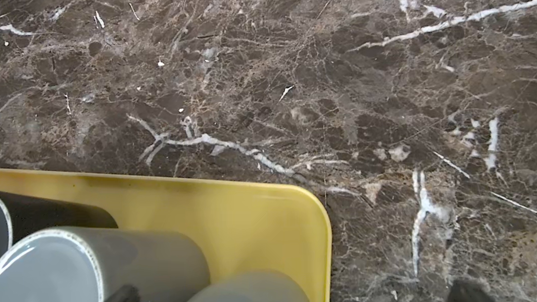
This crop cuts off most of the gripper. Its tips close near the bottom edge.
Question for the scene: gripper goes 4 centimetres ahead in its facing direction — is the mug at (59, 273) still beyond it? True or false?
True.
does the tool need to go right to center on the mug at (59, 273)
True or false?
False.
